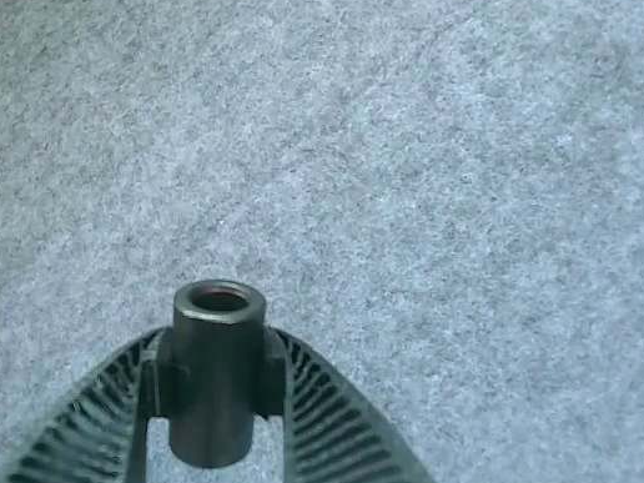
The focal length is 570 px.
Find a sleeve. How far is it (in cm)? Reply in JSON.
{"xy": [216, 375], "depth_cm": 11.0}
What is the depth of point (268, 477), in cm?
17.3
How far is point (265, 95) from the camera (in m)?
0.22
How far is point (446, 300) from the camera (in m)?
0.17
